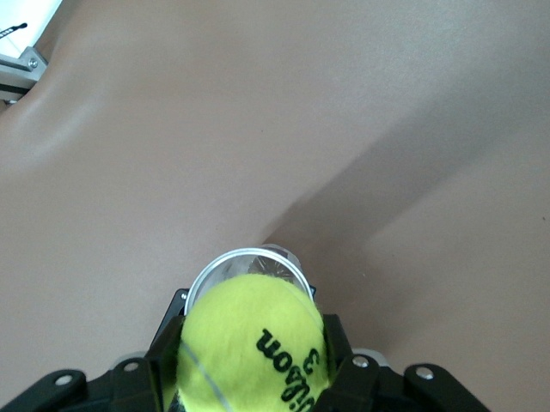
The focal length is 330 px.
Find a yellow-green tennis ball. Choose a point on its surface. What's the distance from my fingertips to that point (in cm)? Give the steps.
Where the fingertips would meet: pixel (255, 328), depth ≈ 16.4 cm
Yellow-green tennis ball: pixel (253, 352), depth ≈ 11.5 cm
Ahead = object depth - fingertip depth = 11.5 - 16.4 = -4.9 cm
Right of the fingertips ≈ 0.2 cm
Down from the fingertips ≈ -0.9 cm
Distance = sqrt(ahead^2 + right^2 + down^2) = sqrt((-4.9)^2 + 0.2^2 + (-0.9)^2) = 5.0 cm
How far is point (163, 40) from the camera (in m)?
0.376
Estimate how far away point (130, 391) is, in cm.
9.6
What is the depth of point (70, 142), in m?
0.408
